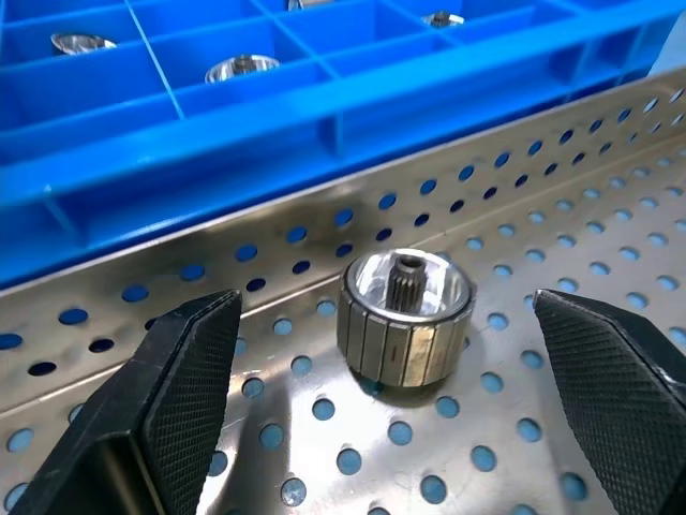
Quick one: how much further out is pixel x=339, y=268 than pixel x=127, y=334 in mm?
Answer: Approx. 26 mm.
If I'm looking through this camera, how far away is pixel x=597, y=390 in mm?
Answer: Approx. 77 mm.
So how far away from us is pixel x=166, y=451 in this picture in mm?
Answer: Approx. 61 mm.
If I'm looking through this camera, how far away is pixel x=437, y=335 in mm?
Answer: Approx. 100 mm.
Estimate the distance from the camera to pixel x=30, y=429. (Unit: mm)
Answer: Approx. 109 mm.
Estimate depth: pixel x=114, y=284. (Unit: mm)
Answer: Approx. 100 mm.
